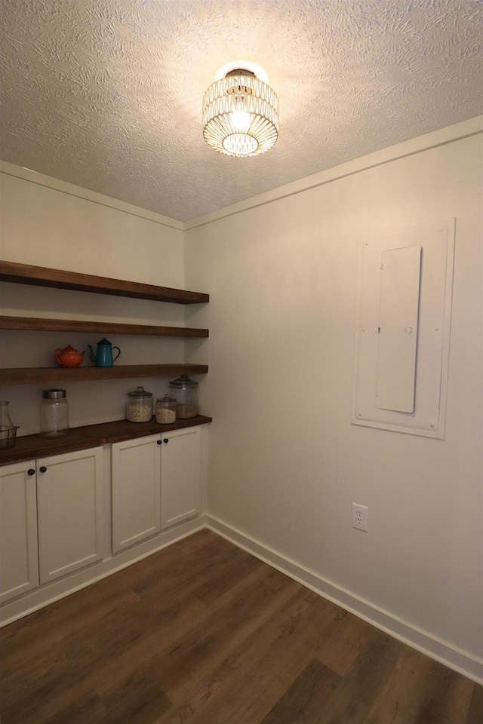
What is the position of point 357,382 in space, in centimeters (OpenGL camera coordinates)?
(62, -11, -191)

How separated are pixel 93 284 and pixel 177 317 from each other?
0.93m

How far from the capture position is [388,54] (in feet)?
3.95

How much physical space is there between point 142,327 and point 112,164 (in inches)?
37.8

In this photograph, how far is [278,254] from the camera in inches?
89.7

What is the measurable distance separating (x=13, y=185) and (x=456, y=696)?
3275 millimetres

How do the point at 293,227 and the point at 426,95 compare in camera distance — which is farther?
the point at 293,227

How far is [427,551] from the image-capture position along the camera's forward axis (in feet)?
5.58

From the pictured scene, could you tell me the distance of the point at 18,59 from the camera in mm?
1241

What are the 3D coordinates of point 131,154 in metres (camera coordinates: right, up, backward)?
(-0.57, 1.08, -1.87)

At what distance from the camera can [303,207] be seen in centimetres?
214

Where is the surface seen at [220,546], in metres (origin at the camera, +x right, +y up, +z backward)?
(-0.15, -1.31, -2.54)

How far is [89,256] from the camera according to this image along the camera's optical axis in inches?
93.4

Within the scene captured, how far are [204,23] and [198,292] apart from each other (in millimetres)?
1744

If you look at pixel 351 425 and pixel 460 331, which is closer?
pixel 460 331

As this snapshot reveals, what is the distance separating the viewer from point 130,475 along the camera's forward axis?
2.30 metres

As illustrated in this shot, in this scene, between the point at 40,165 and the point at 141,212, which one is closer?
the point at 40,165

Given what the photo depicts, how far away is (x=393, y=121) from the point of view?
62.1 inches

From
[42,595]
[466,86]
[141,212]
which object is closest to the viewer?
[466,86]

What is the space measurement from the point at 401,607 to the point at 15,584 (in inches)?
77.1

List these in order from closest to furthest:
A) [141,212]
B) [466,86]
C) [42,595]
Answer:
[466,86] → [42,595] → [141,212]

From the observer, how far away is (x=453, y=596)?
1.63m

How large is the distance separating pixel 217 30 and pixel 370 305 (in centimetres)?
129
